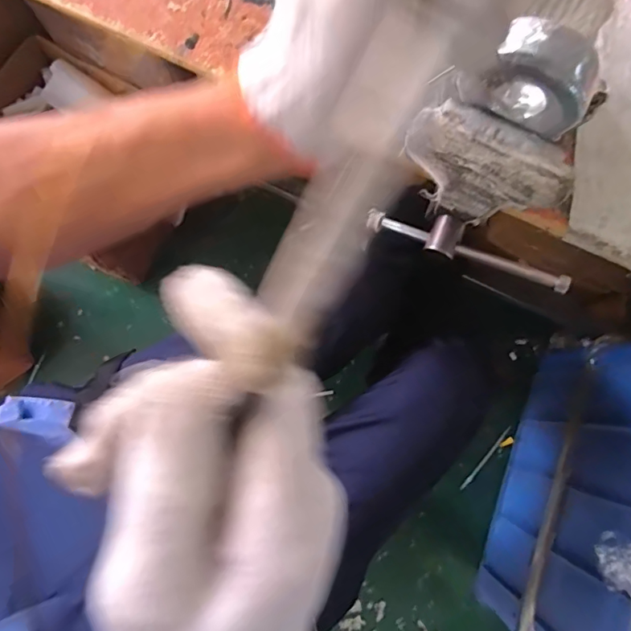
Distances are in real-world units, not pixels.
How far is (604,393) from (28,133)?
954 mm

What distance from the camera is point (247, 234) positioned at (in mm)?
1166

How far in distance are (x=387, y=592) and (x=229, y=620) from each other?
1080mm

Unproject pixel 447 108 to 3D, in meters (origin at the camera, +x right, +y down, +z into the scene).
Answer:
(0.084, -0.131, 0.306)

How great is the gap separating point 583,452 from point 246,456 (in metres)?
0.922

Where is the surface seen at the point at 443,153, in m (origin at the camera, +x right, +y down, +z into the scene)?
(0.082, -0.104, 0.311)

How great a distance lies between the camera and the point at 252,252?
118.2 centimetres

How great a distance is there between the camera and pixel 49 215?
0.252 meters

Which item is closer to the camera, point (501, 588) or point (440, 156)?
point (440, 156)

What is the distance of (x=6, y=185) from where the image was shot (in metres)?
0.243

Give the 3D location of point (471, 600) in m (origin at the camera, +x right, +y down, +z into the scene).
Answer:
(0.332, 0.603, 1.074)

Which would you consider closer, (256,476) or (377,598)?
(256,476)

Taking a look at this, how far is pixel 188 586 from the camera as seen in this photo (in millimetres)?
146

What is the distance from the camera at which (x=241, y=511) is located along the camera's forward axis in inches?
5.73

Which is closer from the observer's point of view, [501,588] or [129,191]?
[129,191]

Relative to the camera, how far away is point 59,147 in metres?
0.233

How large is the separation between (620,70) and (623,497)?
1.987 ft

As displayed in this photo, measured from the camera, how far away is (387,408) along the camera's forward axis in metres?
0.541

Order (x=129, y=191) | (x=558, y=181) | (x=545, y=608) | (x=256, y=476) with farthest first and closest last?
1. (x=545, y=608)
2. (x=558, y=181)
3. (x=129, y=191)
4. (x=256, y=476)

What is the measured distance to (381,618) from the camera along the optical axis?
1.070 metres

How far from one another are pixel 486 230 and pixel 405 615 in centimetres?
83.4

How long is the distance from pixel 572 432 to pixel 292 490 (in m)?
0.953

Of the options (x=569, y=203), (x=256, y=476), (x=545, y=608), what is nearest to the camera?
(x=256, y=476)
